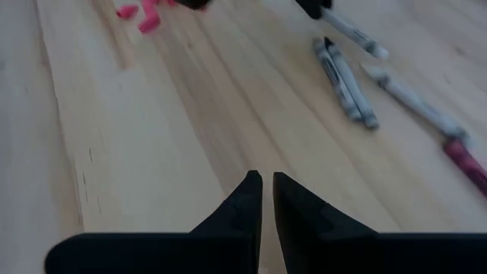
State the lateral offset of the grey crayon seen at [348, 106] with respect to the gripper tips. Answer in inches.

About 2.5 inches right.

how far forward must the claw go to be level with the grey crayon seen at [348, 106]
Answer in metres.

I'd say 0.083 metres.

